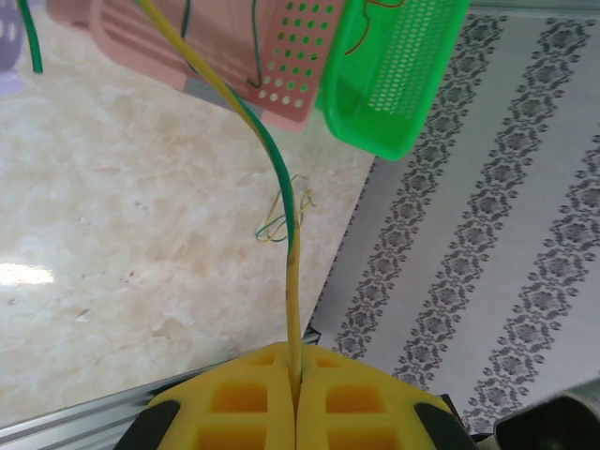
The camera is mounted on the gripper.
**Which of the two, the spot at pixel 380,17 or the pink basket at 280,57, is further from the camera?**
the spot at pixel 380,17

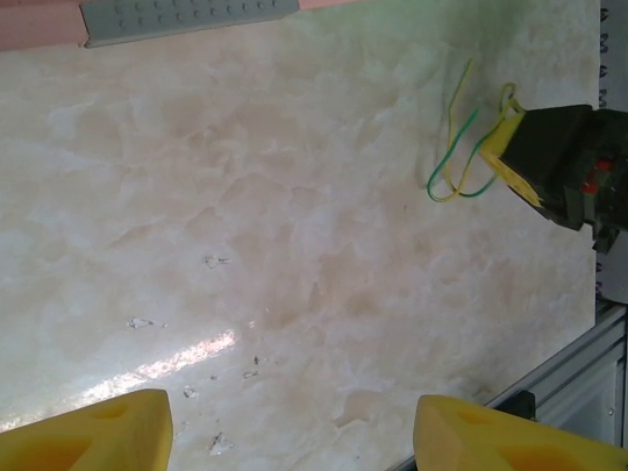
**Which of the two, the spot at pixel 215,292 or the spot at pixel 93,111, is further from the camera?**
the spot at pixel 215,292

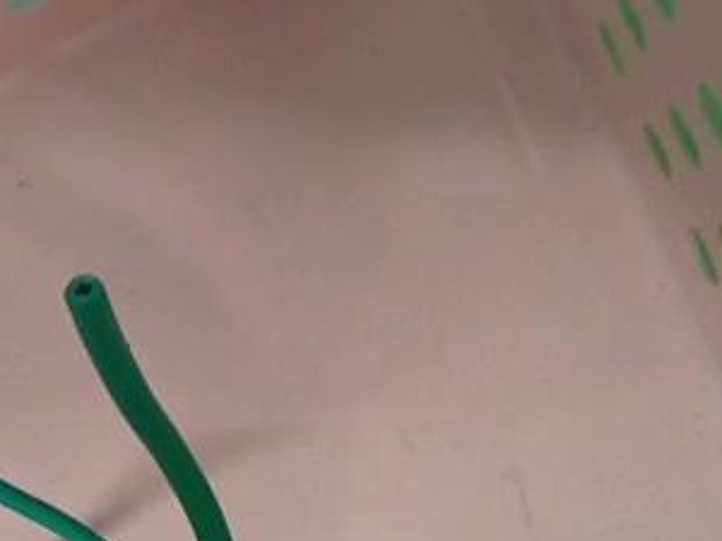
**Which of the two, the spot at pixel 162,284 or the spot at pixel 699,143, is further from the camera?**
the spot at pixel 162,284

